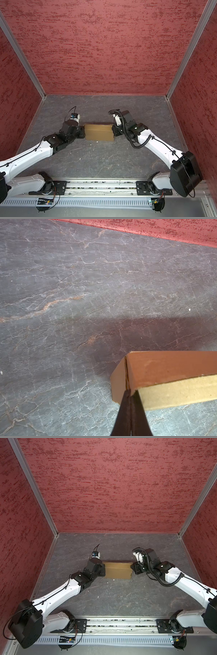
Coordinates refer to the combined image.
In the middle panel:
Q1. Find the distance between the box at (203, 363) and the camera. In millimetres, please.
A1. Approx. 103 mm

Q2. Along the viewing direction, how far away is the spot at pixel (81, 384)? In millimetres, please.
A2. Approx. 228 mm

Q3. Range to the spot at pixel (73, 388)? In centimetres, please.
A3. Approx. 22.6 cm

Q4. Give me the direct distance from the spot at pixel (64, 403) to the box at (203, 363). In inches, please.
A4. Approx. 8.4 in

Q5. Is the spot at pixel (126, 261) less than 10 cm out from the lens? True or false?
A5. False

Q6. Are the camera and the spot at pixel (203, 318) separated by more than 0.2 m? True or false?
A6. True

